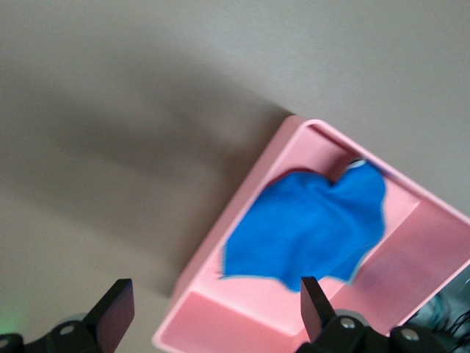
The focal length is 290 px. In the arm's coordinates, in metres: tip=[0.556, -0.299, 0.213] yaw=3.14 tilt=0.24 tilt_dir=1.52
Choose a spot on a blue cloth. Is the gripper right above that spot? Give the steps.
Blue cloth: at (308, 229)
Where the gripper would land: (228, 164)
Gap right in the picture: about 0.106 m
Gap up in the picture: about -0.087 m
Picture right, in the arm's axes = (cos(yaw), sin(yaw)) = (cos(3.14), sin(3.14)) = (-1.000, 0.002)
Picture up, in the arm's axes = (-sin(yaw), cos(yaw)) = (-0.002, -1.000)
Move = gap right * picture right + gap up * picture up = 0.106 * (-1.000, 0.002) + (-0.087) * (-0.002, -1.000) = (-0.106, 0.087) m
Goal = tip + move = (0.556, -0.299) + (-0.106, 0.087) = (0.450, -0.212) m
Distance to move = sqrt((-0.106)^2 + 0.087^2) = 0.137 m
Lined up (within 0.02 m)? 0.137 >= 0.02, so no
